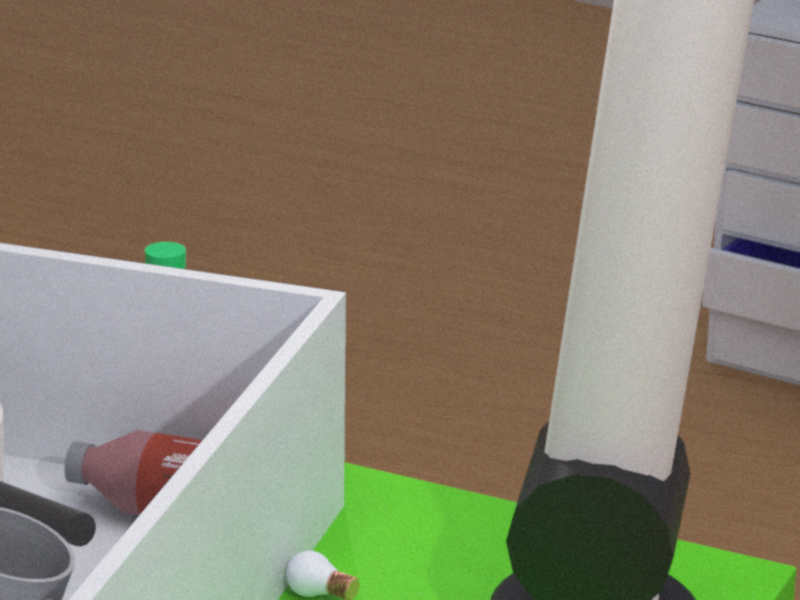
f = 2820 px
Question: Tell me how far into the scene the bulb at x=319, y=577 sits, measured from the camera. Answer in feet. Return JSON.
Answer: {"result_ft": 6.3}

Question: From the camera, how far is the surface at x=61, y=326 in feet? Return JSON.
Answer: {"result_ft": 6.7}

Question: Out of the surface at x=528, y=259 and the surface at x=108, y=335, which is closer in? Return JSON.
Answer: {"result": "surface at x=108, y=335"}

Question: Please tell me the depth of the surface at x=257, y=481 as seen from the camera. Answer in feet. Return JSON.
Answer: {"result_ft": 6.1}

Question: Which is nearer in depth, the surface at x=687, y=506 or the surface at x=669, y=273? Return JSON.
Answer: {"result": "surface at x=669, y=273"}

Question: Looking at this photo, what's the depth of the surface at x=277, y=416 in feet? Return JSON.
Answer: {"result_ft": 6.1}

Question: So how far is the bulb at x=319, y=577 from the surface at x=61, y=326 in feet? Return JSON.
Answer: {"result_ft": 1.0}

